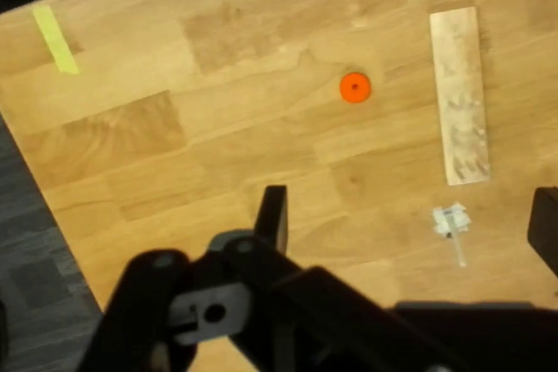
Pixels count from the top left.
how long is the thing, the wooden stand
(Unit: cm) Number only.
21.8
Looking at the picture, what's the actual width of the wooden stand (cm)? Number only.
5.6
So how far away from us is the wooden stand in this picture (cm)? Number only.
54.7
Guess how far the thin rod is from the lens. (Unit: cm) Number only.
62.2
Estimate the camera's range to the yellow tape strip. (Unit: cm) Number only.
57.7
